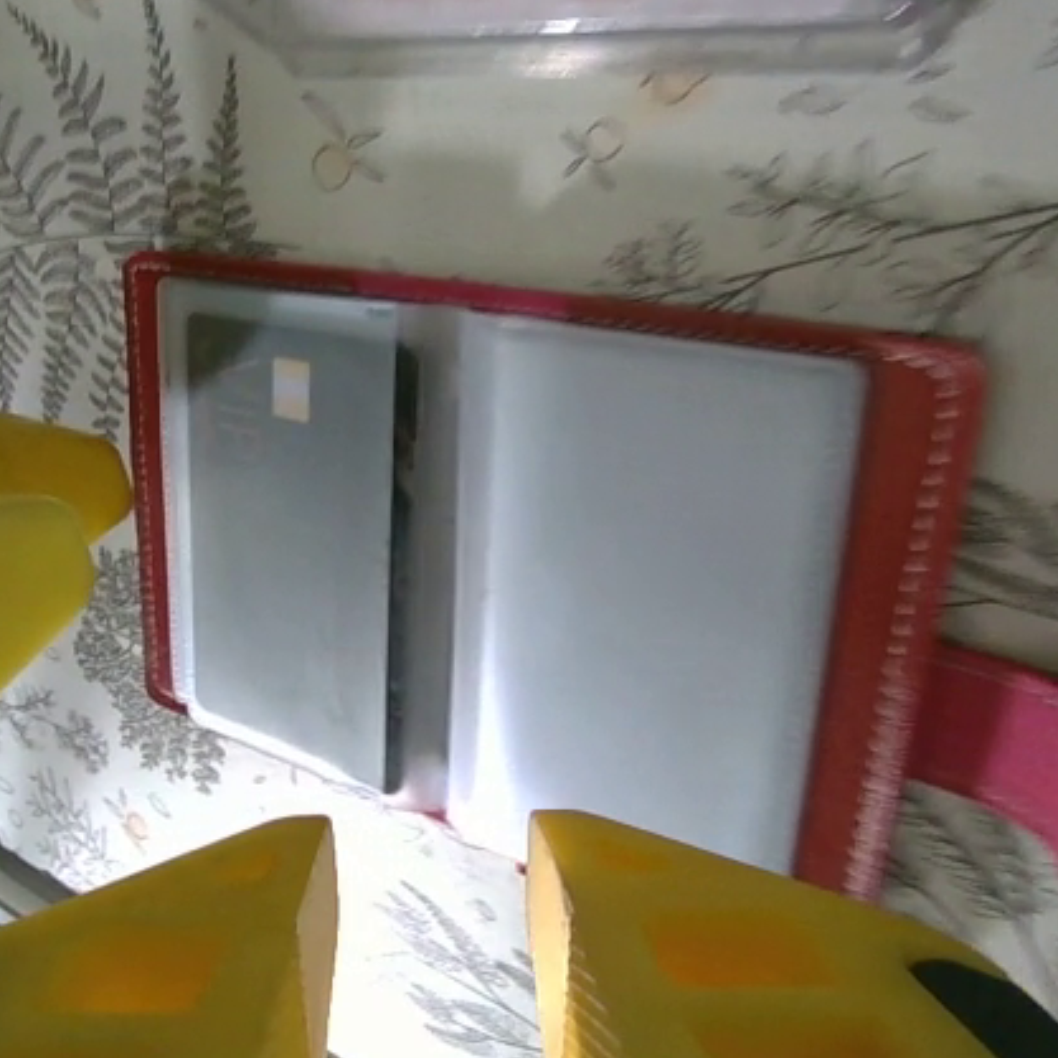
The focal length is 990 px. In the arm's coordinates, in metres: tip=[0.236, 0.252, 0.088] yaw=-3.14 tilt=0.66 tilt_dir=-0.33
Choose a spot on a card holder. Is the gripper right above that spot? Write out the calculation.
Card holder: at (546, 559)
Spot straight below the gripper: (700, 634)
Gap right in the image ≈ -0.026 m
Gap up in the image ≈ 0.007 m
Image right, in the arm's axes = (cos(yaw), sin(yaw)) = (cos(-3.14), sin(-3.14)) = (-1.000, -0.002)
Image up, in the arm's axes = (-sin(yaw), cos(yaw)) = (0.002, -1.000)
Move = gap right × image right + gap up × image up = -0.026 × (-1.000, -0.002) + 0.007 × (0.002, -1.000) = (0.026, -0.007) m
Target = tip + move = (0.236, 0.252) + (0.026, -0.007) = (0.262, 0.245) m
Length of the move = √(0.026² + (-0.007)²) = 0.027 m
Lined up (within 0.02 m)? 0.027 ≥ 0.02, so no
